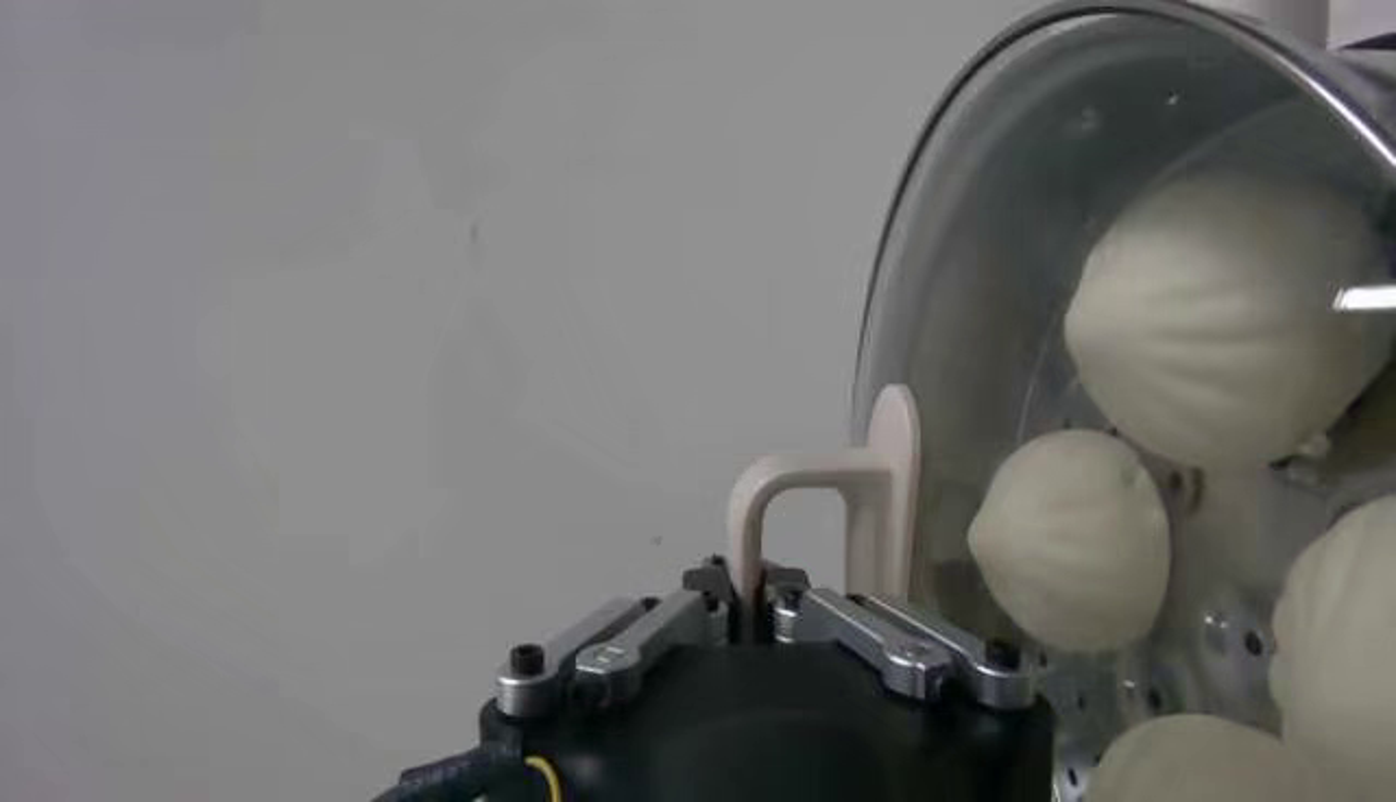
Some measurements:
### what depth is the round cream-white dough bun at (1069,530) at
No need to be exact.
Approx. 23 cm.

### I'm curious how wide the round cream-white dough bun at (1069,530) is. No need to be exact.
Approx. 6 cm.

